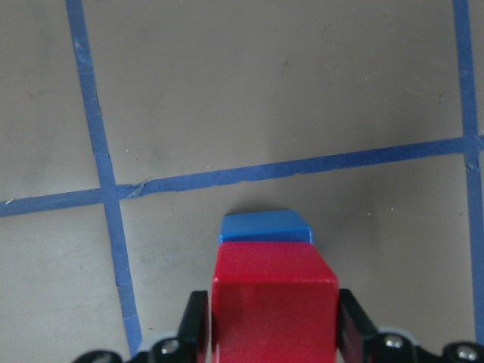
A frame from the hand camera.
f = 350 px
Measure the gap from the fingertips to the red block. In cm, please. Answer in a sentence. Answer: The distance from the fingertips to the red block is 2 cm.
